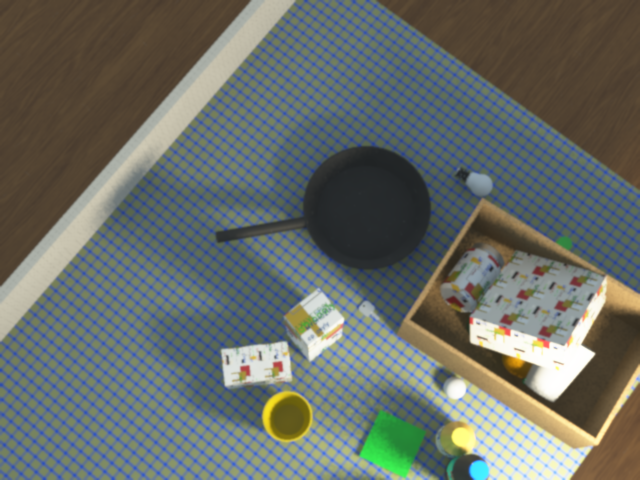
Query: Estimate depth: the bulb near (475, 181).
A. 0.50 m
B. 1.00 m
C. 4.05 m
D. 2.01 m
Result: D. 2.01 m
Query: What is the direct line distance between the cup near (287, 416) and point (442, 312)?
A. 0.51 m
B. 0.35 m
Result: B. 0.35 m
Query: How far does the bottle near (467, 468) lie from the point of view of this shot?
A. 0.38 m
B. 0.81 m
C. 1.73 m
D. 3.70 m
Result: C. 1.73 m
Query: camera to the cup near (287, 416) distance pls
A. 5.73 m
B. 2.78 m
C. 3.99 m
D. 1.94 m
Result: D. 1.94 m
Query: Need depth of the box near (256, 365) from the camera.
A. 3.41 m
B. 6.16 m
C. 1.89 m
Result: C. 1.89 m
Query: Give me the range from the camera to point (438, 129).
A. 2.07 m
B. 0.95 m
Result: A. 2.07 m
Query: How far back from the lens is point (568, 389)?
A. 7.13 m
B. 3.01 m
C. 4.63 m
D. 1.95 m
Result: D. 1.95 m
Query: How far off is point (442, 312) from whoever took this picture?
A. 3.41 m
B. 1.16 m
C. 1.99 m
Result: C. 1.99 m
